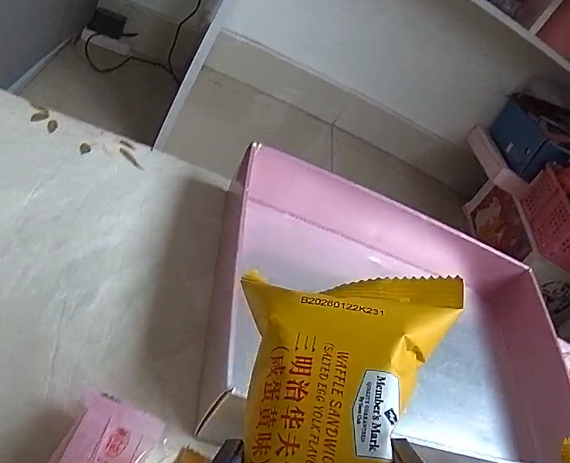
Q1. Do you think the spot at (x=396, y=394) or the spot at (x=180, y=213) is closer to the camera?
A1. spot at (x=396, y=394)

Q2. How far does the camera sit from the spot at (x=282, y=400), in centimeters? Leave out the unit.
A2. 13.7

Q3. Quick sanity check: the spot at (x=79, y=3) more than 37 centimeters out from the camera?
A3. Yes

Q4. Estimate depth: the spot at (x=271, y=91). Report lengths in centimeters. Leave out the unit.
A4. 121.3

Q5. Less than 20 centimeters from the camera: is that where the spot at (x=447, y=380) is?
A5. No

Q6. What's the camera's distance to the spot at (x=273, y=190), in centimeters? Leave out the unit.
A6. 38.5

